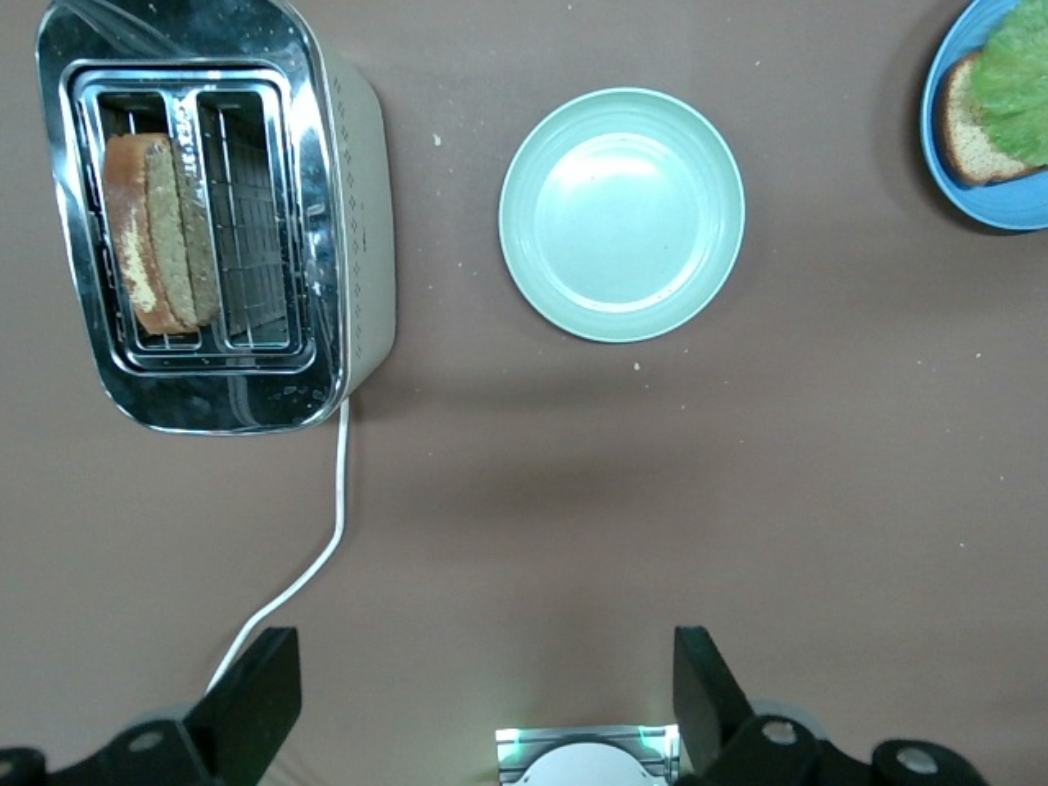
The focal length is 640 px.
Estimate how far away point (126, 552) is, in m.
0.600
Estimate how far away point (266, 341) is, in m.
0.378
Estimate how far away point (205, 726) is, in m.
0.113
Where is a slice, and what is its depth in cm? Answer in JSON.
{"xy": [166, 261], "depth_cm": 32.4}
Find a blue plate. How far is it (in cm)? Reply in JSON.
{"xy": [624, 205], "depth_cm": 52.2}
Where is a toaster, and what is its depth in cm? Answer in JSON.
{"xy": [274, 121], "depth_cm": 33.9}
